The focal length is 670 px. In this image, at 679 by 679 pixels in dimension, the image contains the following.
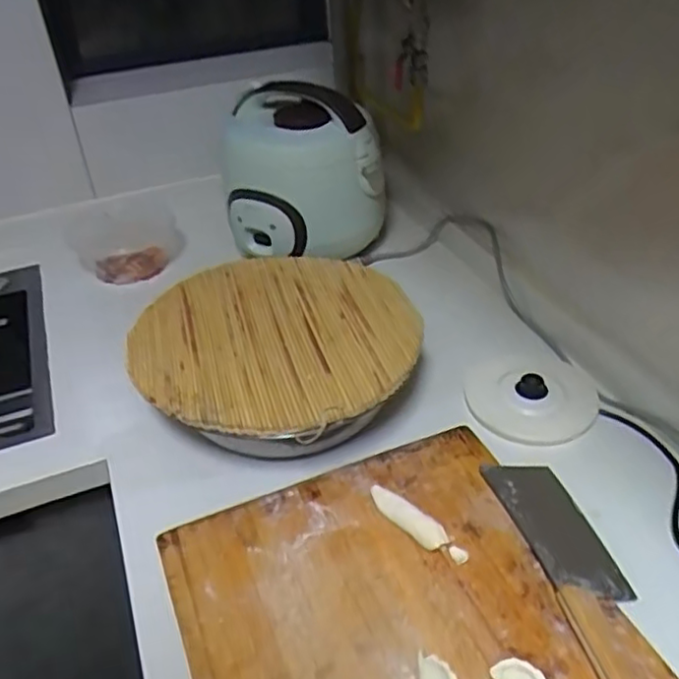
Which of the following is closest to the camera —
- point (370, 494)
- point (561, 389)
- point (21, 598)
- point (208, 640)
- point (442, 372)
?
point (208, 640)

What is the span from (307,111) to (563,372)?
0.51m

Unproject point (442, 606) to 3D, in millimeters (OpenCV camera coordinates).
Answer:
(90, 234, 585)

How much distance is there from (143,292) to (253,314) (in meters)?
0.39

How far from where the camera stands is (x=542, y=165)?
107.0 centimetres

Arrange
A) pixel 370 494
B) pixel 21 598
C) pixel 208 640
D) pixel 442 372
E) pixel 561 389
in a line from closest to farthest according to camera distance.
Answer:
pixel 208 640
pixel 370 494
pixel 561 389
pixel 21 598
pixel 442 372

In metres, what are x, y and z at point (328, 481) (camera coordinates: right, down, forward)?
(-0.012, 0.152, 0.712)

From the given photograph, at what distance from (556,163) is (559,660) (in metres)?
0.77

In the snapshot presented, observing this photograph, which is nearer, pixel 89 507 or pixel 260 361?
pixel 260 361

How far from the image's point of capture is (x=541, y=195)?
43.44 inches

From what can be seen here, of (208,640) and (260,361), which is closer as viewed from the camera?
(208,640)

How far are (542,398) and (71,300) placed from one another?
2.655 feet

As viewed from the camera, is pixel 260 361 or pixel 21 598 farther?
pixel 21 598

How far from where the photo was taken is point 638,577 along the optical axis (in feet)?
2.06

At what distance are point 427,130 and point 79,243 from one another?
58.8cm

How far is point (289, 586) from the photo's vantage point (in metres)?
0.61

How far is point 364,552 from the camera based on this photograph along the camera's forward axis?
63.1 cm

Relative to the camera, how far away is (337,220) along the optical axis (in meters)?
1.05

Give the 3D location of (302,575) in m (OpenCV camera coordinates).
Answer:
(-0.034, 0.218, 0.618)

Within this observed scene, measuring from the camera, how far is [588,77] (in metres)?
1.00

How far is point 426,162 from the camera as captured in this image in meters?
1.02

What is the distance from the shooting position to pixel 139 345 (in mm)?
803

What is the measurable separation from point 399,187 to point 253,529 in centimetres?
60.1
